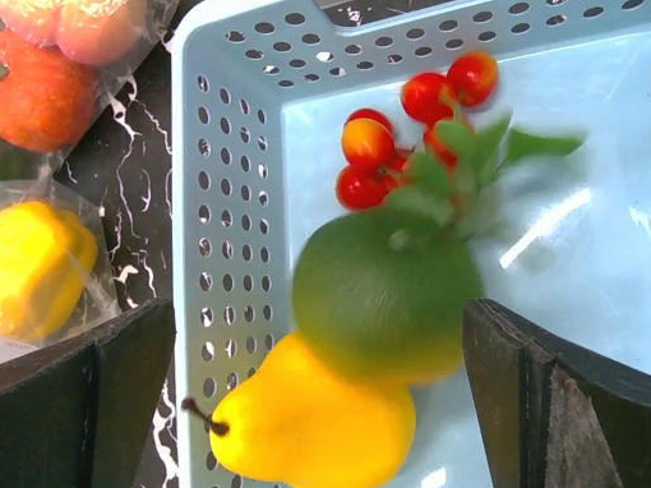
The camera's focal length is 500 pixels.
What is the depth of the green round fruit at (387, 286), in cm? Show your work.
Actual size ≈ 6.5 cm
Edge pixels: (360, 378), (409, 212)
Size in the image = sqrt((409 - 360)^2 + (378 - 212)^2) = 173 px
Distance from the camera = focal length * actual size / size in the image = 500 * 6.5 / 173 = 18.8 cm
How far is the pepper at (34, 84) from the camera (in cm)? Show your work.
Actual size ≈ 6.5 cm
Edge pixels: (13, 143), (48, 47)
Size in the image = sqrt((48 - 13)^2 + (143 - 47)^2) = 102 px
Distance from the camera = focal length * actual size / size in the image = 500 * 6.5 / 102 = 31.9 cm
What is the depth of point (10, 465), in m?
0.07
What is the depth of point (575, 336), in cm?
22.3
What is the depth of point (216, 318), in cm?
22.0
